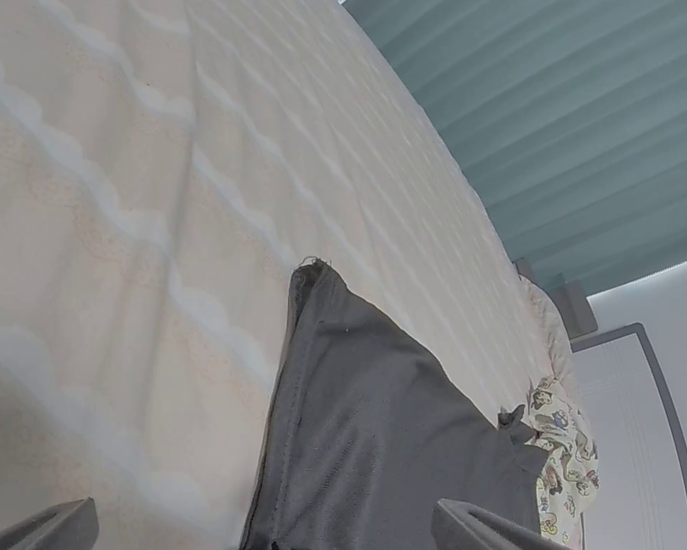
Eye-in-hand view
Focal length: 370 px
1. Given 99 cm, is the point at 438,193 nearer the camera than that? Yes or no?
Yes
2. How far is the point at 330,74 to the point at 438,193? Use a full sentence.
In the real scene, the point at 330,74 and the point at 438,193 are separated by 32.7 cm, point to point.
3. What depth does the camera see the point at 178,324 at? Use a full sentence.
From where the picture was taken, the point at 178,324 is about 14.5 cm away.
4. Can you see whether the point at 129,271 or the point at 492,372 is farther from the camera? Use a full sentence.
In terms of distance to the camera, between the point at 129,271 and the point at 492,372 the larger belongs to the point at 492,372.
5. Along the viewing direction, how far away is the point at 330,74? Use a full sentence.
The point at 330,74 lies at roughly 50.1 cm from the camera.
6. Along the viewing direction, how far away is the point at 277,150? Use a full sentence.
The point at 277,150 appears at a camera distance of 27.9 cm.
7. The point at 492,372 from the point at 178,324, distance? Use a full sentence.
The actual distance between the point at 492,372 and the point at 178,324 is close to 53.4 cm.
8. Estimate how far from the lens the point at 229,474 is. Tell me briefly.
The point at 229,474 sits 13.4 cm from the camera.
